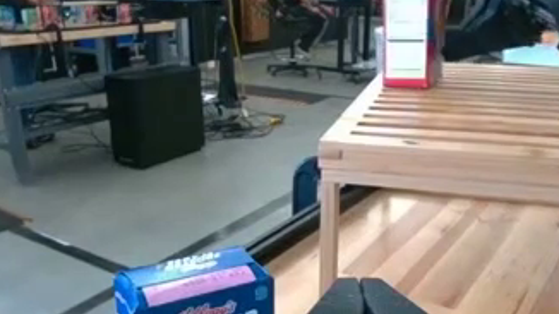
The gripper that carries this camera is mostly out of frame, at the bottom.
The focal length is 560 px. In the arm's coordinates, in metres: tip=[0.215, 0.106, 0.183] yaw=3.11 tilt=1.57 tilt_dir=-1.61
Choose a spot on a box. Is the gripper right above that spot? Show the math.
Box: pixel (194, 301)
Where the gripper would land: below the picture
Gap right in the picture: about -0.067 m
Gap up in the picture: about 0.137 m
Picture right, in the arm's axes = (cos(yaw), sin(yaw)) = (cos(3.11), sin(3.11)) = (-1.000, 0.032)
Picture up, in the arm's axes = (-sin(yaw), cos(yaw)) = (-0.032, -1.000)
Move = gap right * picture right + gap up * picture up = -0.067 * (-1.000, 0.032) + 0.137 * (-0.032, -1.000) = (0.063, -0.139) m
New position = tip + move = (0.215, 0.106) + (0.063, -0.139) = (0.278, -0.033) m
Length of the move = sqrt(0.063^2 + (-0.139)^2) = 0.153 m
Lined up (within 0.02 m)? 0.153 >= 0.02, so no
